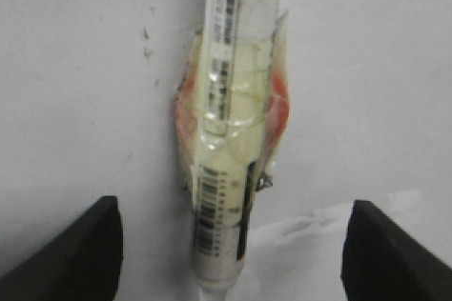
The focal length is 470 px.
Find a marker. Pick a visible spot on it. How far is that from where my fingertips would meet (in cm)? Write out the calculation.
Where the fingertips would meet: at (233, 231), depth ≈ 11.6 cm
Marker: at (231, 114), depth ≈ 10.2 cm
Forward = object depth - fingertip depth = 10.2 - 11.6 = -1.4 cm
Right of the fingertips ≈ 0.0 cm
Down from the fingertips ≈ -2.9 cm
Straight-line distance = √(forward² + right² + down²) = √((-1.4)² + 0.0² + (-2.9)²) = 3.2 cm
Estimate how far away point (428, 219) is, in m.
0.15
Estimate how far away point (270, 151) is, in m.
0.12
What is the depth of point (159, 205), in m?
0.13
